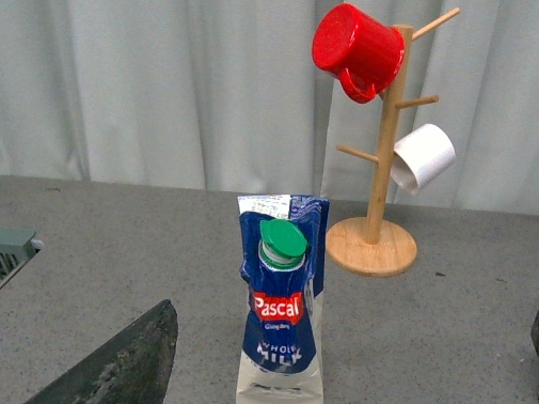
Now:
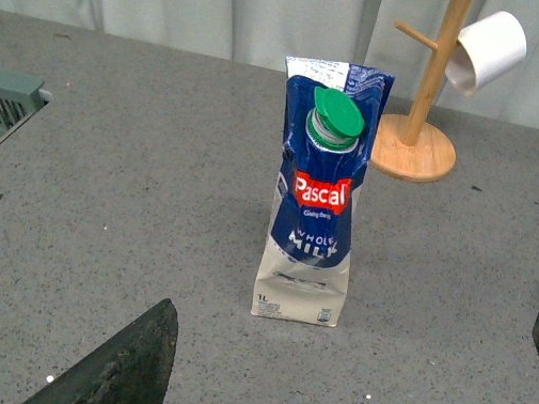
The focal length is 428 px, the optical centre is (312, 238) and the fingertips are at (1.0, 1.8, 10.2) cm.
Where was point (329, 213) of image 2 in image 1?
[288, 323]
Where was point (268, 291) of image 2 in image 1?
[249, 403]
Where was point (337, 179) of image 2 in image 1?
[290, 293]
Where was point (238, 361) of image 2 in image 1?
out of view
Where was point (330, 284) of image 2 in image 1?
[304, 388]
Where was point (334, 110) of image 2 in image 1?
[278, 237]
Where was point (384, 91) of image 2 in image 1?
[322, 213]
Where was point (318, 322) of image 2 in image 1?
out of view
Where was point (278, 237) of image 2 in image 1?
[249, 351]
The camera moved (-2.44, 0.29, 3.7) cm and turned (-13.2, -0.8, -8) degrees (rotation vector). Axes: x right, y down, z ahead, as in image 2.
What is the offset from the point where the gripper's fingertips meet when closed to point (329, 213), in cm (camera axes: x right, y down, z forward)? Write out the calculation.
In image 1: (288, 323)
Lens distortion: small
Without the rotation = (288, 323) rotated by (13.2, 0.8, 8) degrees = (290, 220)
Shift in x = 290 - 329 = -39 px
Pixels from centre = 290 - 312 = -22 px
Depth = (focal length * move right - pixels from centre * move ahead) / shift = (428 * (-2.44) - (-22) * 3.7) / (-39) = (-1044.32 - (-81.4)) / (-39) = -962.92 / (-39) = 24.7 cm
Right of the camera = (x - centre x) * depth / focal length = (329 - 312) * 24.7 / 428 = 1.0 cm
Down from the camera = (y - centre y) * depth / focal length = (213 - 238) * 24.7 / 428 = -1.4 cm
Offset = (right, down, depth) - fingertips = (1.0, -1.4, 24.7) - (1.0, 1.8, 10.2) = (0.0, -3.2, 14.5) cm
Between the fingers? no
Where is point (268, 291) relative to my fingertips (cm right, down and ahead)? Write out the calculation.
In image 1: (249, 403)
Lens distortion: small
Without the rotation = (249, 403) rotated by (13.2, 0.8, 8) degrees = (244, 288)
Shift in x = 244 - 268 = -24 px
Pixels from centre = 244 - 312 = -68 px
Depth = (focal length * move right - pixels from centre * move ahead) / shift = (428 * (-2.44) - (-68) * 3.7) / (-24) = (-1044.32 - (-251.6)) / (-24) = -792.72 / (-24) = 33.0 cm
Right of the camera = (x - centre x) * depth / focal length = (268 - 312) * 33.0 / 428 = -3.4 cm
Down from the camera = (y - centre y) * depth / focal length = (291 - 238) * 33.0 / 428 = 4.1 cm
Offset = (right, down, depth) - fingertips = (-3.4, 4.1, 33.0) - (1.0, 1.8, 10.2) = (-4.4, 2.3, 22.8) cm
Between the fingers? no
